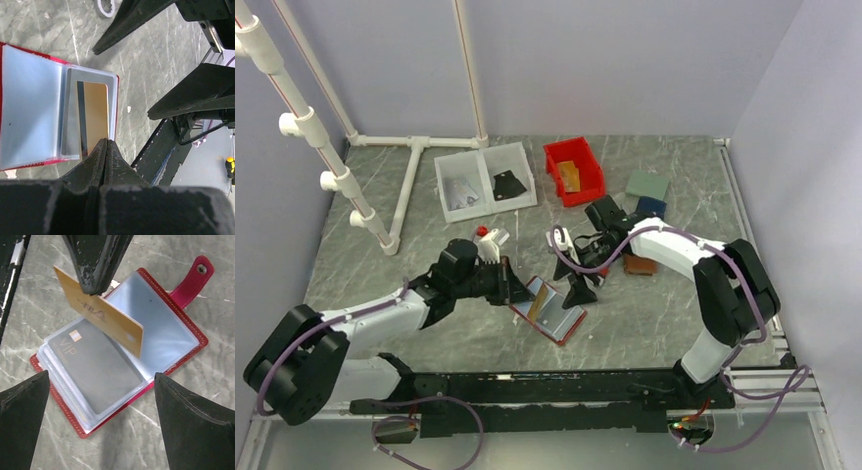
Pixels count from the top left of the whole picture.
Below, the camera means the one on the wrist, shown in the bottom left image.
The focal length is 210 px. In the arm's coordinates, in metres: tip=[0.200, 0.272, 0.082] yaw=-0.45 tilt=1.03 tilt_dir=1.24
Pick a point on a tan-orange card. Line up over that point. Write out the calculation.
Tan-orange card: at (103, 316)
Spot straight below the gripper: (113, 379)
Gap right in the image ≈ 0.001 m
Gap up in the image ≈ 0.046 m
Image right, in the arm's axes = (cos(yaw), sin(yaw)) = (cos(-0.45), sin(-0.45)) = (0.900, -0.435)
Image up, in the arm's axes = (-sin(yaw), cos(yaw)) = (0.435, 0.900)
Move = gap right × image right + gap up × image up = 0.001 × (0.900, -0.435) + 0.046 × (0.435, 0.900) = (0.021, 0.041) m
Target = tip + move = (0.200, 0.272) + (0.021, 0.041) = (0.221, 0.313) m
Length of the move = √(0.021² + 0.041²) = 0.046 m
Lined up to begin with (within 0.02 m)? 0.046 ≥ 0.02, so no
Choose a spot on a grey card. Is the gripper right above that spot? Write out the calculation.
Grey card: at (95, 365)
Spot straight below the gripper: (113, 379)
Gap right in the image ≈ -0.017 m
Gap up in the image ≈ 0.014 m
Image right, in the arm's axes = (cos(yaw), sin(yaw)) = (cos(-0.45), sin(-0.45)) = (0.900, -0.435)
Image up, in the arm's axes = (-sin(yaw), cos(yaw)) = (0.435, 0.900)
Move = gap right × image right + gap up × image up = -0.017 × (0.900, -0.435) + 0.014 × (0.435, 0.900) = (-0.009, 0.020) m
Target = tip + move = (0.200, 0.272) + (-0.009, 0.020) = (0.191, 0.292) m
Length of the move = √((-0.009)² + 0.020²) = 0.022 m
Lined up (within 0.02 m)? 0.022 ≥ 0.02, so no
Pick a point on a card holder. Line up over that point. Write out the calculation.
Card holder: at (171, 333)
Spot straight below the gripper: (113, 379)
Gap right in the image ≈ 0.055 m
Gap up in the image ≈ 0.043 m
Image right, in the arm's axes = (cos(yaw), sin(yaw)) = (cos(-0.45), sin(-0.45)) = (0.900, -0.435)
Image up, in the arm's axes = (-sin(yaw), cos(yaw)) = (0.435, 0.900)
Move = gap right × image right + gap up × image up = 0.055 × (0.900, -0.435) + 0.043 × (0.435, 0.900) = (0.068, 0.015) m
Target = tip + move = (0.200, 0.272) + (0.068, 0.015) = (0.268, 0.287) m
Length of the move = √(0.068² + 0.015²) = 0.070 m
Lined up to begin with (within 0.02 m)? 0.070 ≥ 0.02, so no
